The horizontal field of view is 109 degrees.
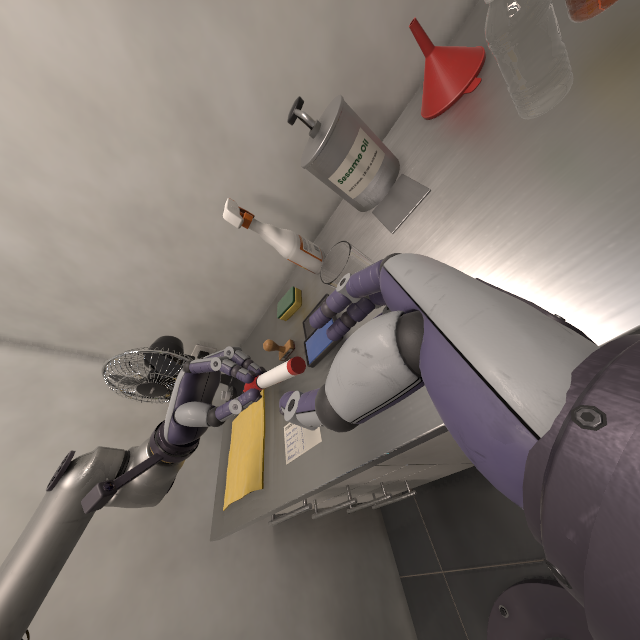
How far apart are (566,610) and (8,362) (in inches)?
73.43

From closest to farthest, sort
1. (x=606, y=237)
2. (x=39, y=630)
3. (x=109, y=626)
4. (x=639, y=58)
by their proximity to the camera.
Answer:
1. (x=606, y=237)
2. (x=639, y=58)
3. (x=39, y=630)
4. (x=109, y=626)

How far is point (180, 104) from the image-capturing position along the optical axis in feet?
1.55

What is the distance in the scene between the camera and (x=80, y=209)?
567 millimetres

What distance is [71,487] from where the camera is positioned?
11.00 inches

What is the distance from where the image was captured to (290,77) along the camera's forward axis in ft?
1.56

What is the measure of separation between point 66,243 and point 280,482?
32.41 inches

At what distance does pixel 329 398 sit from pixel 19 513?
1.03m

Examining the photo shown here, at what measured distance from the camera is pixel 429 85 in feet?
1.36

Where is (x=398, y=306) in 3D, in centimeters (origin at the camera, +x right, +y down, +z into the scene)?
(3.3, -0.6, 9.6)

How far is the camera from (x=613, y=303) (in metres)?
0.18

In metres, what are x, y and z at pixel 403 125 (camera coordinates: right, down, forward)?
(0.192, -0.447, 0.522)

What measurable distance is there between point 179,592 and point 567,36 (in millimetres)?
1390

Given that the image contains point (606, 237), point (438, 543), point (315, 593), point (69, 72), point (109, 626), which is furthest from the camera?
point (438, 543)

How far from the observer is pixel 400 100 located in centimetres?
53.2

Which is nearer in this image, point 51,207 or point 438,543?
point 51,207

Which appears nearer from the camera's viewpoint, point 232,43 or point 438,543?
point 232,43

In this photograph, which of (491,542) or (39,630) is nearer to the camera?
(39,630)

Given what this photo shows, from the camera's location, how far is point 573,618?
629 millimetres

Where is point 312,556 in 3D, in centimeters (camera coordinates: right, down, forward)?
(-2.9, 93.0, 89.3)

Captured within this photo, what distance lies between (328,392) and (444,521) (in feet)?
4.29

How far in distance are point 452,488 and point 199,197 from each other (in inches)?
56.20

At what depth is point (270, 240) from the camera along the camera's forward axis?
55.3cm
